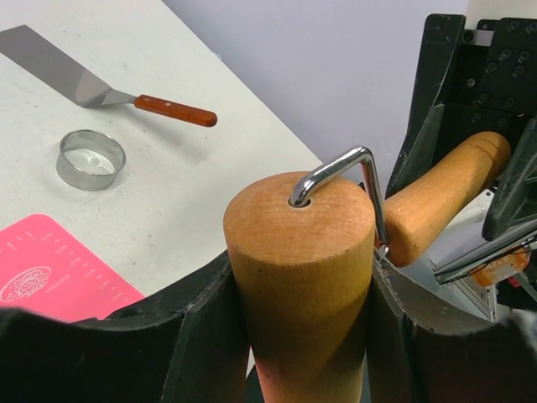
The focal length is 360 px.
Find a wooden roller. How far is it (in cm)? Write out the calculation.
Pixel: (426, 205)
Edge pixels: (423, 175), (459, 211)
Apparent size = √((459 - 423)² + (211 - 175)²) = 51 px
Physical size ≈ 2.3 cm
Distance from the camera = focal length · physical size / apparent size = 360 · 2.3 / 51 = 16.2 cm
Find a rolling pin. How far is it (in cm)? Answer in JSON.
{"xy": [300, 248], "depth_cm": 8.5}
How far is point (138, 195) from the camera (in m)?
0.482
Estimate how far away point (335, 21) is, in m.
0.714
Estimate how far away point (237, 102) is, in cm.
74.3
